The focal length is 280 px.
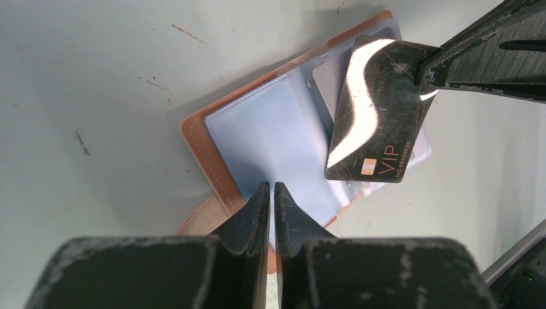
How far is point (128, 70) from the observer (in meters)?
0.120

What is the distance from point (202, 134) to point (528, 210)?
428 mm

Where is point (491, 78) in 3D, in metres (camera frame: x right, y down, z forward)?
(0.107, -0.038, 0.135)

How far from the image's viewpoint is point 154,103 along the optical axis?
127 millimetres

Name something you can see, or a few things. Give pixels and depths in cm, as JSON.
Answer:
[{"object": "black VIP credit card", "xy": [376, 109], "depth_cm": 15.6}]

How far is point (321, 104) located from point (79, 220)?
132 mm

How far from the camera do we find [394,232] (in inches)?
8.84

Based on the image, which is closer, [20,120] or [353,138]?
[20,120]

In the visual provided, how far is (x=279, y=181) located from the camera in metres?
0.159

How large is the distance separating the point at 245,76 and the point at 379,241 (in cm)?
12.7

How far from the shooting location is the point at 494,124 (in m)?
0.281

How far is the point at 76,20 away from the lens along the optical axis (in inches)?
4.29

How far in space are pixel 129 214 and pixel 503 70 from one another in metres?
0.190

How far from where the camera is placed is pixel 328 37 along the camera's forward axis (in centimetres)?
16.8

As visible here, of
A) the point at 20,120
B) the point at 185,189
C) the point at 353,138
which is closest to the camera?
the point at 20,120

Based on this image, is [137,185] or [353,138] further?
[353,138]

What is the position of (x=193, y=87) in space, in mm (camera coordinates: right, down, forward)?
(-39, -33, 134)

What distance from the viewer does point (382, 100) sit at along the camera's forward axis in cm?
15.3
